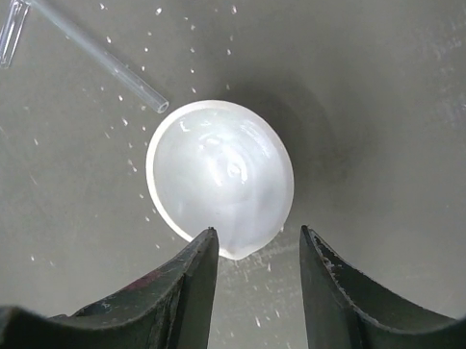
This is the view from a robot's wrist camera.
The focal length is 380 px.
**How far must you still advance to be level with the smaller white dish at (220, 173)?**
About 0.028 metres

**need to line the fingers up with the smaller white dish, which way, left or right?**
Left

